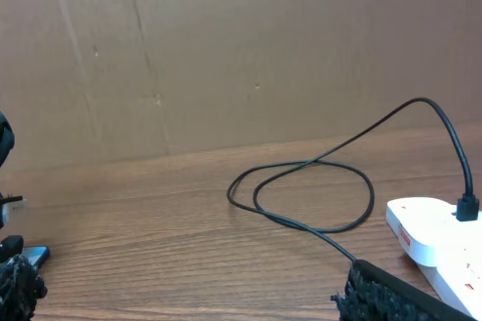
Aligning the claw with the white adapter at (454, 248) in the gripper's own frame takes 0.210 metres right and 0.101 metres down.
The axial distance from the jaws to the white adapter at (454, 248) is 0.131 metres.
